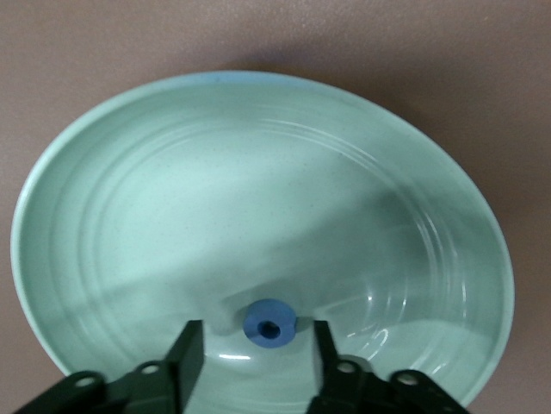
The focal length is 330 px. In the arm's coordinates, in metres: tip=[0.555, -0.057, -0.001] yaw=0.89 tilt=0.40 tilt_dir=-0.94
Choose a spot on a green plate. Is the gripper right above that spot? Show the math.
Green plate: at (130, 216)
Going straight down, the gripper lands at: (257, 337)
Gap right in the picture: about -0.051 m
Gap up in the picture: about 0.065 m
Picture right, in the arm's axes = (cos(yaw), sin(yaw)) = (cos(0.89), sin(0.89)) = (0.629, 0.777)
Picture up, in the arm's axes = (-sin(yaw), cos(yaw)) = (-0.777, 0.629)
Move = gap right * picture right + gap up * picture up = -0.051 * (0.629, 0.777) + 0.065 * (-0.777, 0.629) = (-0.083, 0.001) m
New position = tip + move = (0.555, -0.057) + (-0.083, 0.001) = (0.472, -0.056) m
Distance to move = sqrt((-0.083)^2 + 0.001^2) = 0.083 m
Lined up (within 0.02 m)? 0.083 >= 0.02, so no
